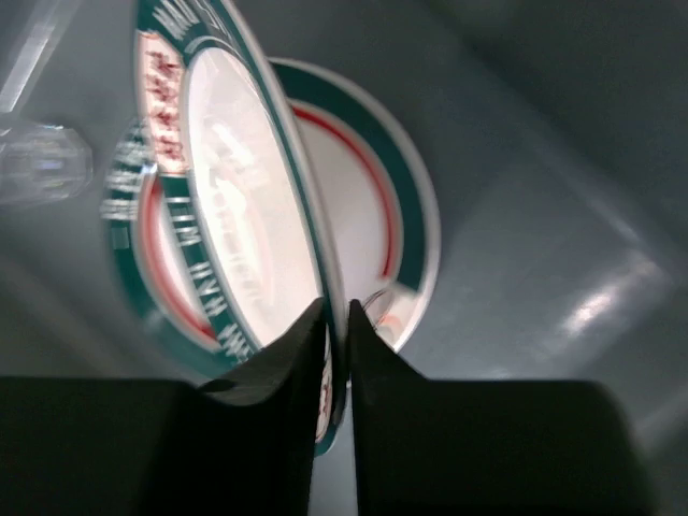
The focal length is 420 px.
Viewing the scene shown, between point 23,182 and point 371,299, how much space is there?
251 millimetres

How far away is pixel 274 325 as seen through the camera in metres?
0.231

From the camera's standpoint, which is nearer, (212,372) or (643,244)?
(643,244)

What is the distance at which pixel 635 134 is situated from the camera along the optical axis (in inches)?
8.65

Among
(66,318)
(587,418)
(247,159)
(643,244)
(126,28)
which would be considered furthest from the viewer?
(66,318)

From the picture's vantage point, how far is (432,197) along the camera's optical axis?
0.243m

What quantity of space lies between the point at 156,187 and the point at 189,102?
0.242 feet

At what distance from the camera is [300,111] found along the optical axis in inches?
9.63

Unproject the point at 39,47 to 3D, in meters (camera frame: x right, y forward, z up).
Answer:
(-0.197, 0.262, 0.130)

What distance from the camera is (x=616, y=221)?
231 millimetres

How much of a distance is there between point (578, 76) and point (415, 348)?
0.178 metres

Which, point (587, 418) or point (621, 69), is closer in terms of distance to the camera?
point (587, 418)

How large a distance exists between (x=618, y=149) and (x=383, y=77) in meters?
0.133

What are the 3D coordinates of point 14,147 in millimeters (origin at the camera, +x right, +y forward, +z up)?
(-228, 281, 72)

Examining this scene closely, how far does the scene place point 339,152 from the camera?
0.810 feet

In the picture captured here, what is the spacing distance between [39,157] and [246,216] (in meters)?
0.171

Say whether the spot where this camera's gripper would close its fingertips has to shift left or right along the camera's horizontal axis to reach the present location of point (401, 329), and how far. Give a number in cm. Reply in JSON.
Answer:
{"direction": "right", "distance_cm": 3.5}

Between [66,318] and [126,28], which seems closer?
[126,28]

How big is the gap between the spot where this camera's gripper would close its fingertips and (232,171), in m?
0.103

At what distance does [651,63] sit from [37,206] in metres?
0.384

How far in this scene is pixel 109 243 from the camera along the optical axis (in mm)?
280

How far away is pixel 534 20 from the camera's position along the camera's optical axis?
21.5 centimetres

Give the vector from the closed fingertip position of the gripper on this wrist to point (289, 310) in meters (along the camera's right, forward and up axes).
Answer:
(-0.028, 0.072, -0.010)

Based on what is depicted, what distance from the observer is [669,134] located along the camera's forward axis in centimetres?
21.7

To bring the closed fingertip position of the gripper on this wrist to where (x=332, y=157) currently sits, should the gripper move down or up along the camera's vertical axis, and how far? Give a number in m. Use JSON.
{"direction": "up", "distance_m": 0.076}

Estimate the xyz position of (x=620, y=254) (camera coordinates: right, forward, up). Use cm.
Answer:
(15.0, 23.4, 0.0)

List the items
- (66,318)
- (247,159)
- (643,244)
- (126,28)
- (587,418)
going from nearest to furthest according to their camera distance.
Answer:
1. (587,418)
2. (247,159)
3. (643,244)
4. (126,28)
5. (66,318)
